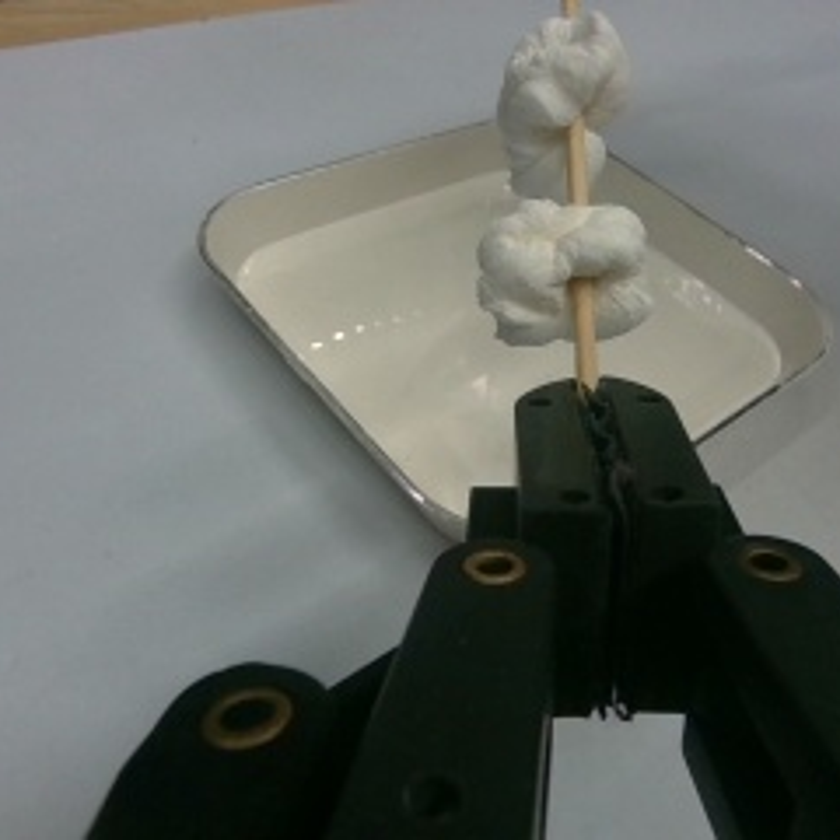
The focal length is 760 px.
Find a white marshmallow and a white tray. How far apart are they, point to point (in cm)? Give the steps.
White marshmallow: pixel (554, 243), depth ≈ 13.6 cm
White tray: pixel (337, 246), depth ≈ 24.9 cm
Difference across the image ≈ 7.0 cm
Depth difference = 24.9 - 13.6 = 11.3 cm
Total distance = sqrt(difference across the image^2 + depth difference^2) = sqrt(7.0^2 + 11.3^2) = 13.3 cm
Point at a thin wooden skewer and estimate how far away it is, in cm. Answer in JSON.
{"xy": [582, 288], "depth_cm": 13.8}
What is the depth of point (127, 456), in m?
0.19
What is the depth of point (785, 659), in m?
0.06
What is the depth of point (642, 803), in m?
0.15
